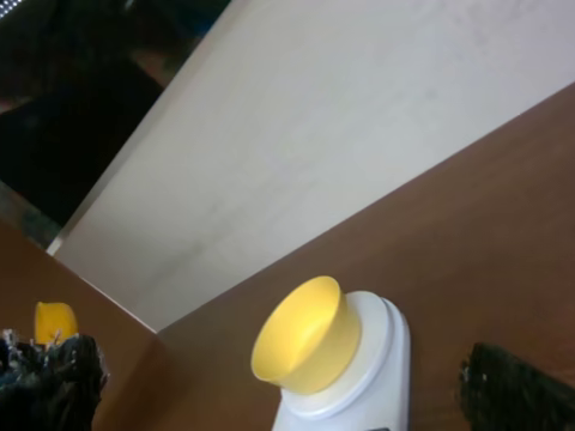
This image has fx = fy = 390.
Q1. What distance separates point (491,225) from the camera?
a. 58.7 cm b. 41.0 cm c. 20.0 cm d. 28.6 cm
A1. b

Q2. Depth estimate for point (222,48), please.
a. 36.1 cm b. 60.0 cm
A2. b

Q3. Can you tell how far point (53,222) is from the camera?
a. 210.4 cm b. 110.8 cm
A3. b

